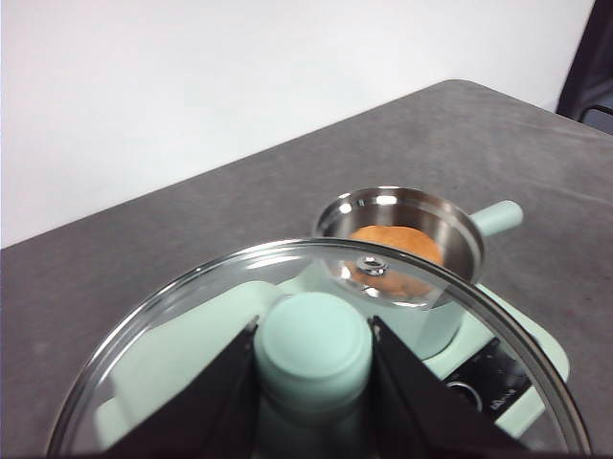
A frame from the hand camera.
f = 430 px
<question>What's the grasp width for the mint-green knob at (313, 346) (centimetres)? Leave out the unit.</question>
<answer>2.7</answer>
